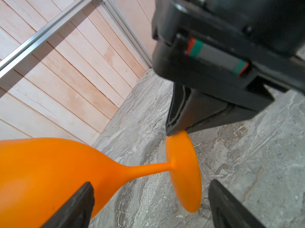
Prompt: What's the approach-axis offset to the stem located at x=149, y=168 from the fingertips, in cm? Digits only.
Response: 2.4

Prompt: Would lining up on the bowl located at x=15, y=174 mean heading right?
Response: no

